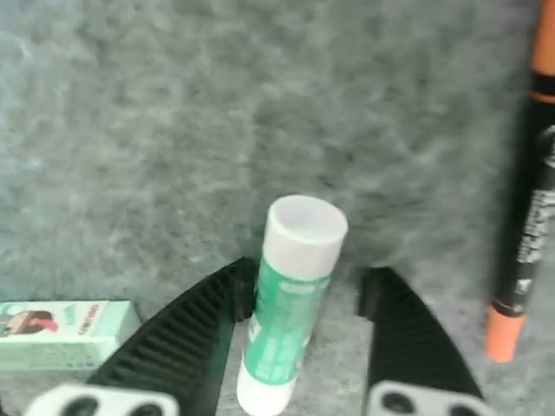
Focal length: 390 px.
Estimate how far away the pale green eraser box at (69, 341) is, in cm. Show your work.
Actual size: about 2.1 cm
Endpoints: (69, 301), (70, 370)
Size in pixels = sqrt((70 - 69)^2 + (370 - 301)^2) = 69 px
Distance from the camera = focal length * actual size / size in pixels = 390 * 2.1 / 69 = 11.9 cm
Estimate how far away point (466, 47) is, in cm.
8.5
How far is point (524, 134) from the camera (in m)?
0.093
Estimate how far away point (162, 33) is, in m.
0.083
